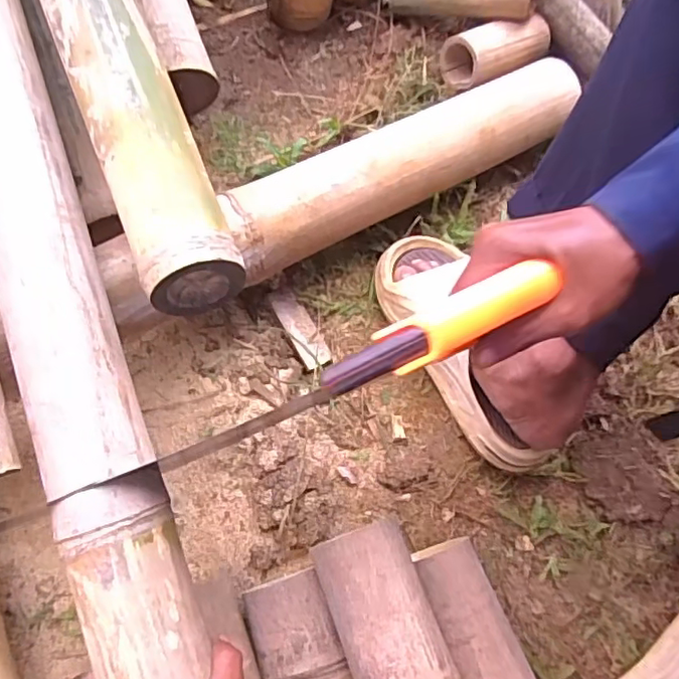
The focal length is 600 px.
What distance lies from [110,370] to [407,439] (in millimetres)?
331

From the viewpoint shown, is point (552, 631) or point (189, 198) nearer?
point (189, 198)

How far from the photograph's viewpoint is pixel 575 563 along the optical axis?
0.610 m

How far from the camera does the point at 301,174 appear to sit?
0.599 m

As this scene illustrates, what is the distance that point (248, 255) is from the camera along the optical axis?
551 mm

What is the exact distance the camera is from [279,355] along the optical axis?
0.626 metres

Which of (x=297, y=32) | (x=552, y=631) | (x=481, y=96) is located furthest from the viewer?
(x=297, y=32)

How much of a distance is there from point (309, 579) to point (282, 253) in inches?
11.58

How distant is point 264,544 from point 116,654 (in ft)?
0.733

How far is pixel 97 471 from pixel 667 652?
1.691ft

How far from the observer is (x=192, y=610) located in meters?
0.381

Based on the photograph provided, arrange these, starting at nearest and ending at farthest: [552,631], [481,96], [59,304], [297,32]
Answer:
[59,304]
[552,631]
[481,96]
[297,32]

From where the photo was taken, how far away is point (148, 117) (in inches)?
17.10

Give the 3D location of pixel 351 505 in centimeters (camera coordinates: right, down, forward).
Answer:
(1.1, 16.3, 59.5)

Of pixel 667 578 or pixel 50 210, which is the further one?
pixel 667 578

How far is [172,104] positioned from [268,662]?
1.490ft

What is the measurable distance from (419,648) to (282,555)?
0.527ft

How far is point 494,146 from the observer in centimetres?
67.7

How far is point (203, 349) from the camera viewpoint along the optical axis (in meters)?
0.618

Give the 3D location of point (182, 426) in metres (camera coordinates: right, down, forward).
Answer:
(-0.158, 0.087, 0.591)

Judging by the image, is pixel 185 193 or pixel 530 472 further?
pixel 530 472

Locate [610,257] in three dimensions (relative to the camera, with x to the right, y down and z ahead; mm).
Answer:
(149, -46, 348)

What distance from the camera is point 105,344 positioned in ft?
1.354
